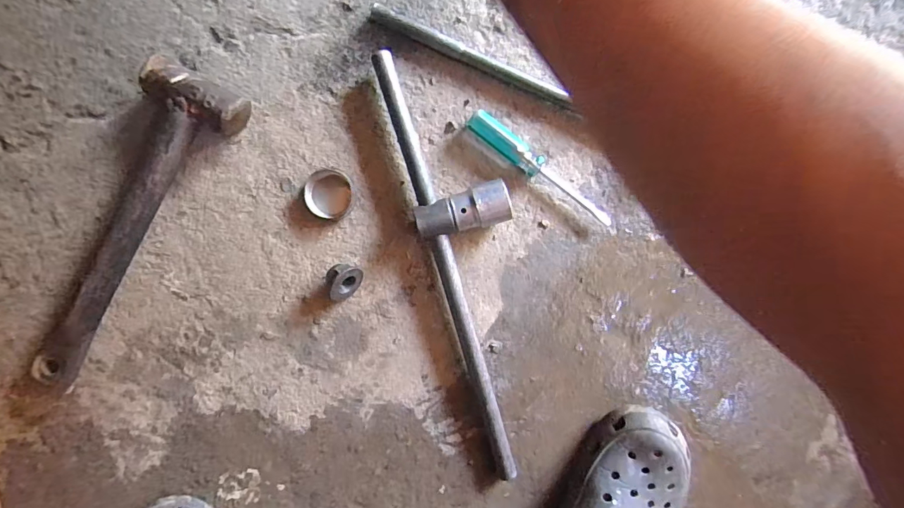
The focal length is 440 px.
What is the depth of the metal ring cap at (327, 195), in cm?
46.3
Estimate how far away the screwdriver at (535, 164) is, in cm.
46.6
